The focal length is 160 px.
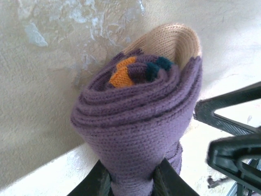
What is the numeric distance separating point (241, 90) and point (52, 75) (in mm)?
133

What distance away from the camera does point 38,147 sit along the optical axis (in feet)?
0.29

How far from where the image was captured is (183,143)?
0.18 metres

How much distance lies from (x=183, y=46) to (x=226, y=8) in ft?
0.49

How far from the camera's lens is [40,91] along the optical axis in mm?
83

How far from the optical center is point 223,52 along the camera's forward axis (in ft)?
0.62

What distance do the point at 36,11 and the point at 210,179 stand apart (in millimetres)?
292

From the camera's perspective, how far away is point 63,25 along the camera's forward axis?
0.272ft

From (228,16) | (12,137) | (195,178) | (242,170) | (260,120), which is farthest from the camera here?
(260,120)

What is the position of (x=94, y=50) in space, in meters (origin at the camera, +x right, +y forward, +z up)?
(-0.021, 0.096, 0.028)

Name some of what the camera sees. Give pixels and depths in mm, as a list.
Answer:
- socks (138, 118): 55 mm

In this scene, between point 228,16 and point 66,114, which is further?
point 228,16

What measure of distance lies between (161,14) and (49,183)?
5.48 inches

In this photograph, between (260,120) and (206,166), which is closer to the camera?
(206,166)

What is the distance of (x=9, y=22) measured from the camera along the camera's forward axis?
2.76 inches

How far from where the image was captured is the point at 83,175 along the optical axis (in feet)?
0.35

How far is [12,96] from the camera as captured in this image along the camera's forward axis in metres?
0.08

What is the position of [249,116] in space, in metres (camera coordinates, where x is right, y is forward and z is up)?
(0.228, 0.297, -0.038)
